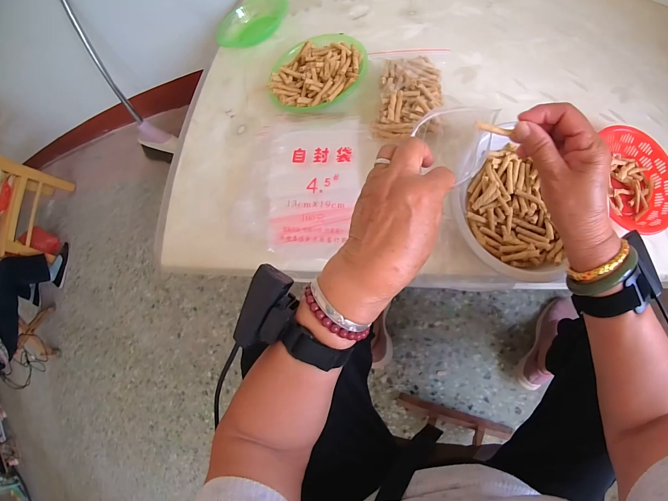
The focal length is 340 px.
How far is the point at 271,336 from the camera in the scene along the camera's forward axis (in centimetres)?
27.5

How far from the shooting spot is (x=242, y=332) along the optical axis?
281 mm

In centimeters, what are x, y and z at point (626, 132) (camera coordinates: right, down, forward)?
(40.6, -18.1, 32.8)

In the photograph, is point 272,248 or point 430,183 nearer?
point 430,183

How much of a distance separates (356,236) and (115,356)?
54.14 inches

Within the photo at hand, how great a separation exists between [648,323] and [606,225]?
10.1 cm

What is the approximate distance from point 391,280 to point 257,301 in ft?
0.373

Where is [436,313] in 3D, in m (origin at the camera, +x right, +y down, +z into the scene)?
(0.256, 0.160, 0.819)

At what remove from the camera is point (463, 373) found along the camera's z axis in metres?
0.768

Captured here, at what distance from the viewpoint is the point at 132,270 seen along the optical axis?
3.779ft

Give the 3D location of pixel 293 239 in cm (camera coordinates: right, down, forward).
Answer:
(-5.7, -1.5, 46.6)

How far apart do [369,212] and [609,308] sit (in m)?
0.218

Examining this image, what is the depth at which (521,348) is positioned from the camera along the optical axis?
73.8cm

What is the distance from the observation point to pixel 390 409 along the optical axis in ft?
2.652

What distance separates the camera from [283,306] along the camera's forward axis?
0.274m

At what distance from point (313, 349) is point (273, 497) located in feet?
0.446

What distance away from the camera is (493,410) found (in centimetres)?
73.2

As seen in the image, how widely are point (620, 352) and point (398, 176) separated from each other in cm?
24.4

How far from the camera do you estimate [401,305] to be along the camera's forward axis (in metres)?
0.837
